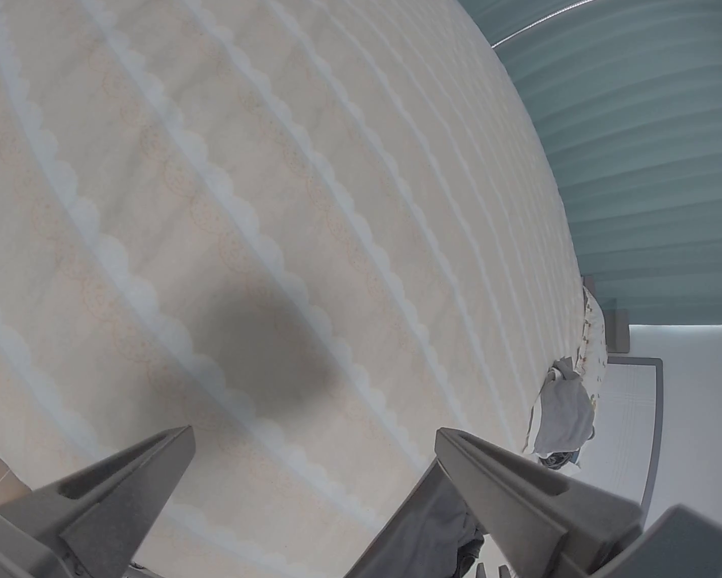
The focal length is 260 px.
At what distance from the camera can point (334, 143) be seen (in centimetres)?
20.1

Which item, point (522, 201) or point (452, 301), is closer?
point (452, 301)

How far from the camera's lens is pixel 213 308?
5.28 inches

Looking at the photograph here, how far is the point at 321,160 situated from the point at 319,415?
0.19 m

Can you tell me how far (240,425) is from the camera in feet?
0.45

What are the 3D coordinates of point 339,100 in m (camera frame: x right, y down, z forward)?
(-0.013, -0.172, 0.211)

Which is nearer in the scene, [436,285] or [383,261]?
[383,261]

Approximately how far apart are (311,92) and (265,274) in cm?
16.3

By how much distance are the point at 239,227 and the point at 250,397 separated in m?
0.11

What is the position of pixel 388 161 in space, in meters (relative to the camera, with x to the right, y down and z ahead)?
(0.029, -0.121, 0.241)

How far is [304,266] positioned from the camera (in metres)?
0.17

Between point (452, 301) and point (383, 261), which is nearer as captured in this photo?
point (383, 261)

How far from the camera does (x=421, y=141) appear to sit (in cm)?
28.4

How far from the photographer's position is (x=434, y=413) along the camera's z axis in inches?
10.21

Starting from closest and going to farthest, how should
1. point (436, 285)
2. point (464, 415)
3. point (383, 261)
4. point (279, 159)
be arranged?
point (279, 159)
point (383, 261)
point (436, 285)
point (464, 415)

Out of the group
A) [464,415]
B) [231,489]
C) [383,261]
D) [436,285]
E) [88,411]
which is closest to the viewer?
[88,411]

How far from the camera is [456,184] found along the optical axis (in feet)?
1.06

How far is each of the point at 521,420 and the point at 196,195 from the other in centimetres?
61.0

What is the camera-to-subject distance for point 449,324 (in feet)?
0.92

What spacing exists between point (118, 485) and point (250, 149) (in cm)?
18.7

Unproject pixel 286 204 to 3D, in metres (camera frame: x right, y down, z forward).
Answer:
(-0.049, -0.058, 0.170)

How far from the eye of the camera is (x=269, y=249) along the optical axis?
0.16m

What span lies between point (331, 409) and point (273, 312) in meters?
0.08
